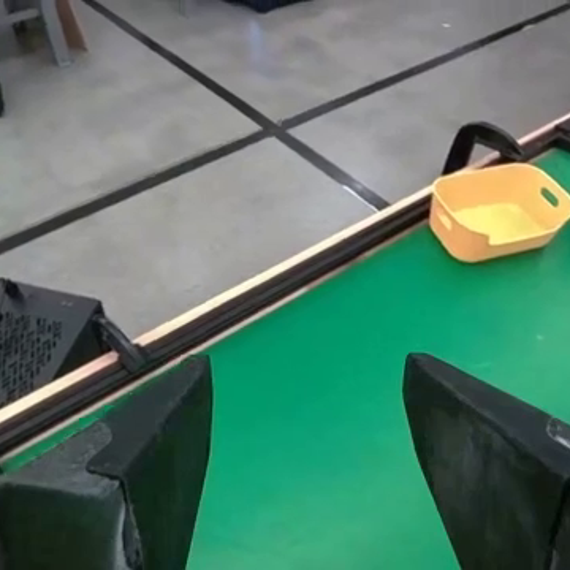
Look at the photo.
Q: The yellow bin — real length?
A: 17.3 cm.
